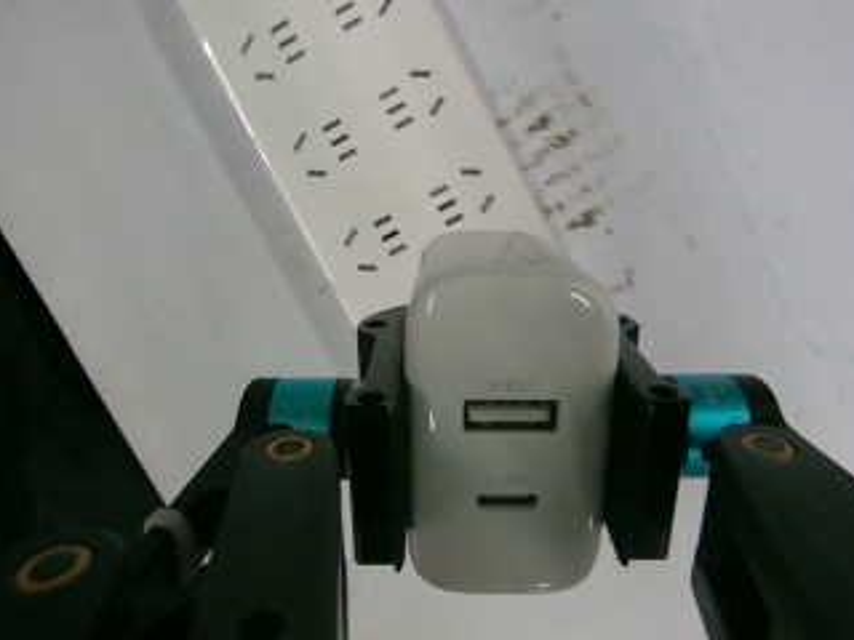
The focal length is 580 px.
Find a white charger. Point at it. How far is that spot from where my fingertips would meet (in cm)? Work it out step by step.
Where the fingertips would meet: at (477, 353), depth ≈ 11.2 cm
White charger: at (513, 332), depth ≈ 8.3 cm
Forward = object depth - fingertip depth = 8.3 - 11.2 = -2.9 cm
Right of the fingertips ≈ 0.3 cm
Down from the fingertips ≈ -0.5 cm
Distance = √(forward² + right² + down²) = √((-2.9)² + 0.3² + (-0.5)²) = 3.0 cm
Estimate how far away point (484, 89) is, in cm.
25.0
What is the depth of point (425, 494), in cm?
8.9
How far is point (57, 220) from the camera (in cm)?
26.4
